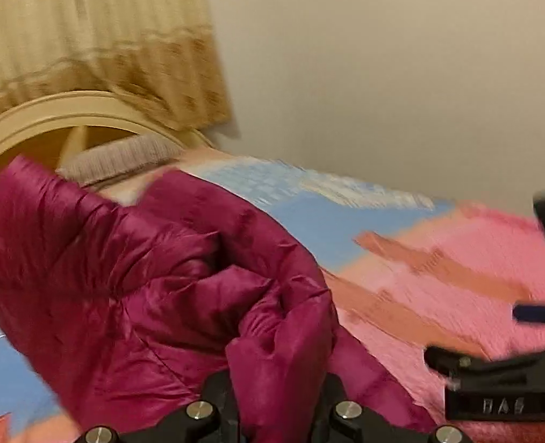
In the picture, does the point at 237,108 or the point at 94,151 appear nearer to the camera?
the point at 94,151

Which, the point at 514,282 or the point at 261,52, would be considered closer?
the point at 514,282

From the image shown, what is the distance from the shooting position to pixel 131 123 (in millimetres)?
1589

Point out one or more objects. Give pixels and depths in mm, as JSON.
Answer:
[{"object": "magenta puffer jacket", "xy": [137, 288], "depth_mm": 139}]

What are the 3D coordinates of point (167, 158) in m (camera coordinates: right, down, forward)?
(-0.469, -0.289, 1.418)

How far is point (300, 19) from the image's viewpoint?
1568 mm

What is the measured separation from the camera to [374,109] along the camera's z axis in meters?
1.462

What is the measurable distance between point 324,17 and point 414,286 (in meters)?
1.553

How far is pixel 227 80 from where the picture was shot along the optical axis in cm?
184.6

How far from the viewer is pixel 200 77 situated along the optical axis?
5.602 feet

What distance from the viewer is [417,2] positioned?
98.9 cm

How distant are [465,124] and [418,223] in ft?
2.860

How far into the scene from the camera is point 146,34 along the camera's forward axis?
1.495 metres

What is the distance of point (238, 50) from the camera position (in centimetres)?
182.1

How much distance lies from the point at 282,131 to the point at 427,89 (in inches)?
43.50

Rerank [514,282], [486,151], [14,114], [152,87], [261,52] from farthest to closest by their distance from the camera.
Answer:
[261,52] > [152,87] > [14,114] > [486,151] > [514,282]

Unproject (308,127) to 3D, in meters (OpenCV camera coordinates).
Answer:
(0.221, -0.582, 1.966)

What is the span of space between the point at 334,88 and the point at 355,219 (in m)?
1.280
